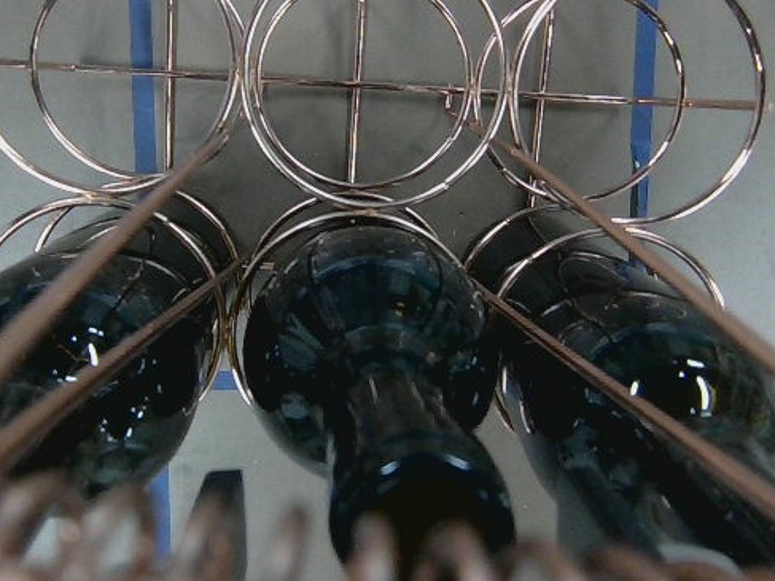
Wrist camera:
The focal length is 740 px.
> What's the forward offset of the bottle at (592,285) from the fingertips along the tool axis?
Roughly 0.083 meters ahead of the tips.
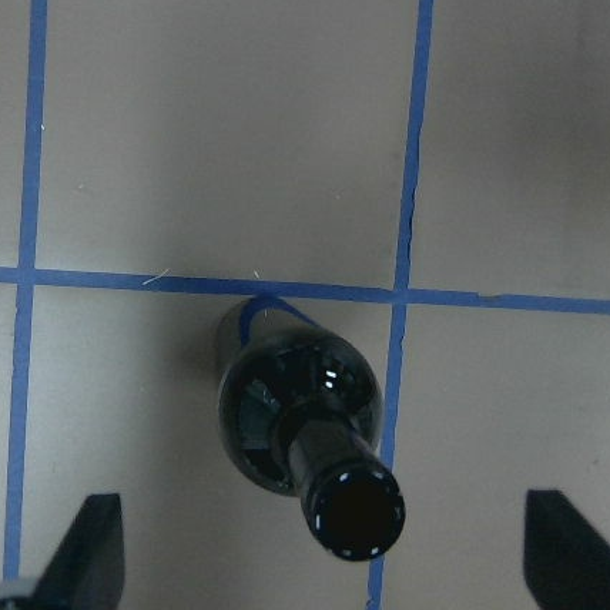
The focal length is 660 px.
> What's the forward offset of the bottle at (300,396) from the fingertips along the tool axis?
Roughly 0.093 meters ahead of the tips.
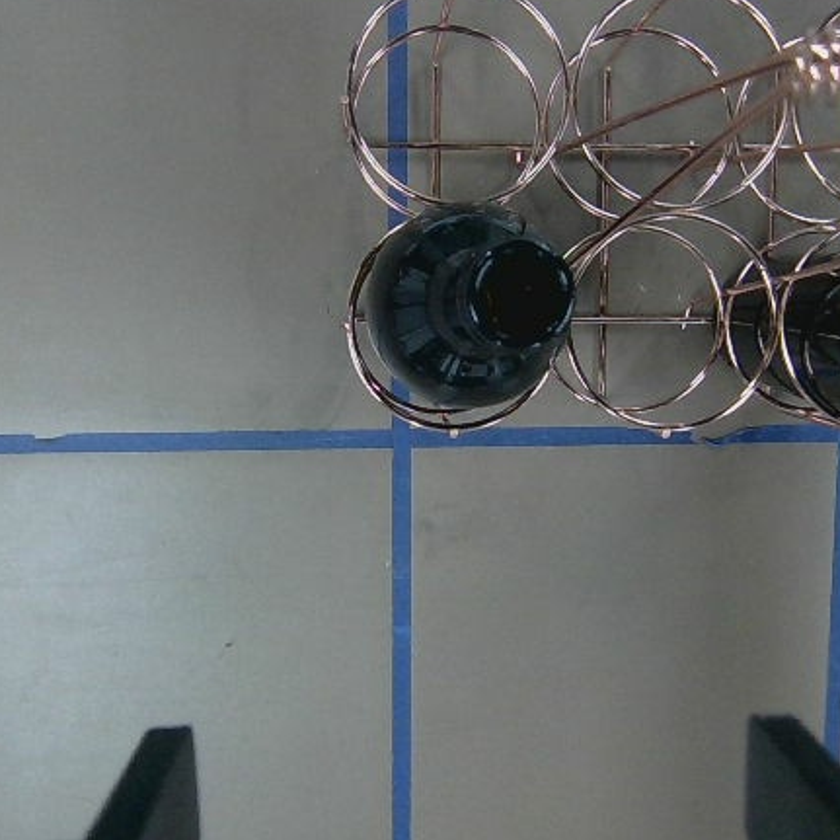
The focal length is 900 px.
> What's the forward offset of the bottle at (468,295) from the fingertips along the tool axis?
Roughly 0.063 meters ahead of the tips.
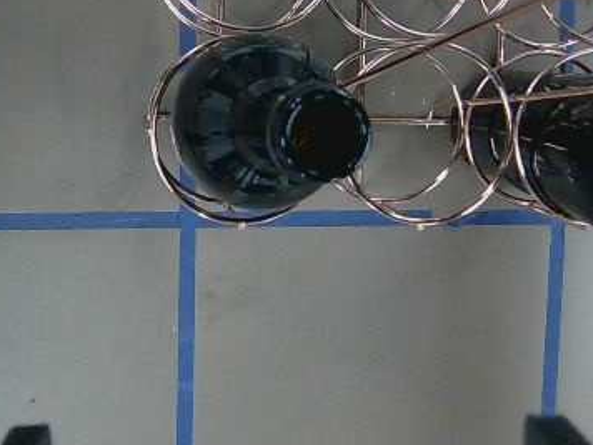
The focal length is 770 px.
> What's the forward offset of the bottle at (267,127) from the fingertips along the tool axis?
Roughly 0.072 meters ahead of the tips.
